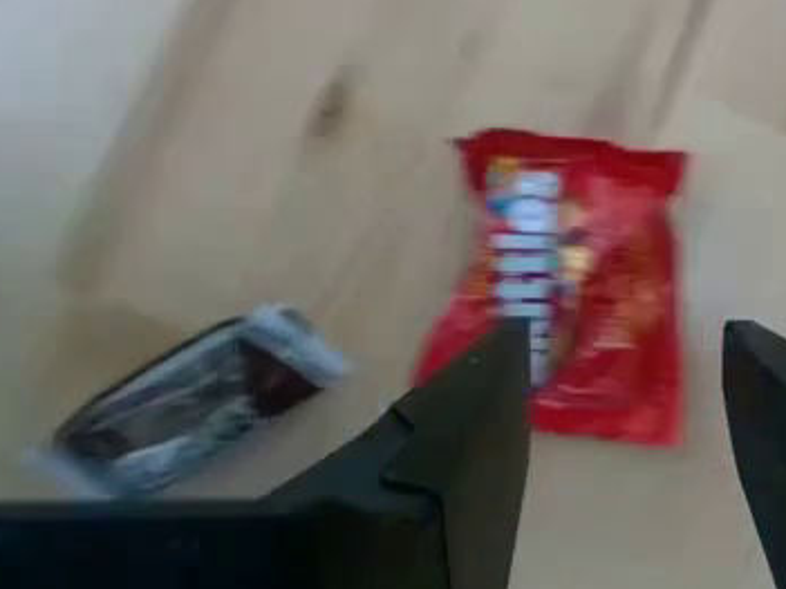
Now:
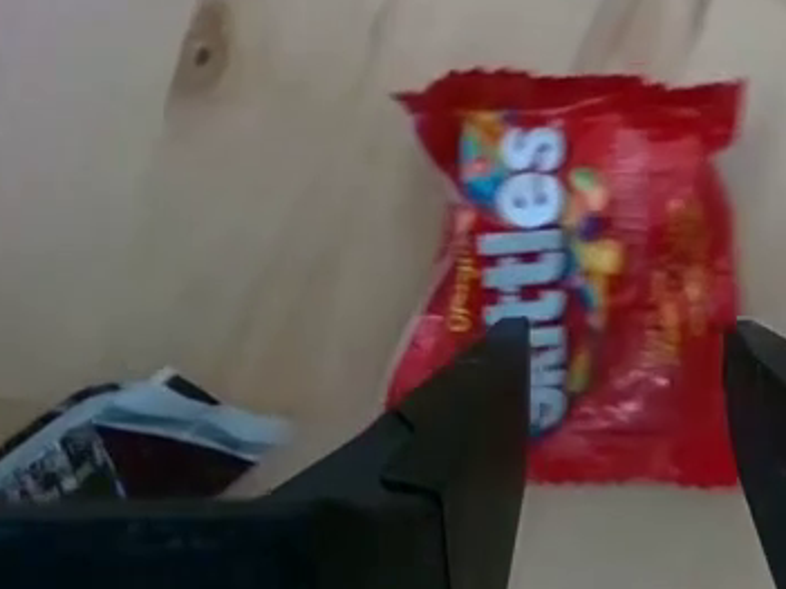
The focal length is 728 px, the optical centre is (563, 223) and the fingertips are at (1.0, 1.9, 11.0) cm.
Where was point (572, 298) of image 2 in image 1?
[557, 286]
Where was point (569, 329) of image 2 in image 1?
[554, 308]
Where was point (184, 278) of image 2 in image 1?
[298, 252]
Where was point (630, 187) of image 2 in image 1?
[601, 215]
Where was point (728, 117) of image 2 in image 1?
[675, 175]
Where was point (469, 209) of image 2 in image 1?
[490, 216]
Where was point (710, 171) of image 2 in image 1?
[661, 212]
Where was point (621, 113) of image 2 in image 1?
[598, 165]
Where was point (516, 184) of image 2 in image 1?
[522, 204]
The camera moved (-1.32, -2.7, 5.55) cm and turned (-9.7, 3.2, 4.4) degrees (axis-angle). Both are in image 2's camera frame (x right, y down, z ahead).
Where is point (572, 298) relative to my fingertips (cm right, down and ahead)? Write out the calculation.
Same point in image 1: (557, 286)
Lens distortion: small
With the camera's turn undone = (557, 286) rotated by (9.7, -3.2, -4.4) degrees = (516, 164)
Parallax in y = 164 - 298 = -134 px
Pixels from centre = 164 - 223 = -59 px
Depth = (focal length * move down - pixels from centre * move ahead) / parallax = (728 * (-2.7) - (-59) * 5.55) / (-134) = (-1965.6 - (-327.45)) / (-134) = -1638.15 / (-134) = 12.2 cm
Right of the camera = (x - centre x) * depth / focal length = (572 - 563) * 12.2 / 728 = 0.2 cm
Down from the camera = (y - centre y) * depth / focal length = (298 - 223) * 12.2 / 728 = 1.3 cm
From the fingertips = (right, down, depth) - fingertips = (0.2, 1.3, 12.2) - (1.0, 1.9, 11.0) = (-0.8, -0.6, 1.2) cm
Would the fingertips close on that exact spot? maybe
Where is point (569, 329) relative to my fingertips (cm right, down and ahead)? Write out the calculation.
Same point in image 1: (554, 308)
Lens distortion: small
With the camera's turn undone = (554, 308) rotated by (9.7, -3.2, -4.4) degrees = (515, 186)
Parallax in y = 186 - 329 = -143 px
Pixels from centre = 186 - 223 = -37 px
Depth = (focal length * move down - pixels from centre * move ahead) / parallax = (728 * (-2.7) - (-37) * 5.55) / (-143) = (-1965.6 - (-205.35)) / (-143) = -1760.25 / (-143) = 12.3 cm
Right of the camera = (x - centre x) * depth / focal length = (569 - 563) * 12.3 / 728 = 0.1 cm
Down from the camera = (y - centre y) * depth / focal length = (329 - 223) * 12.3 / 728 = 1.8 cm
From the fingertips = (right, down, depth) - fingertips = (0.1, 1.8, 12.3) - (1.0, 1.9, 11.0) = (-0.9, -0.1, 1.3) cm
Would the fingertips close on that exact spot? maybe
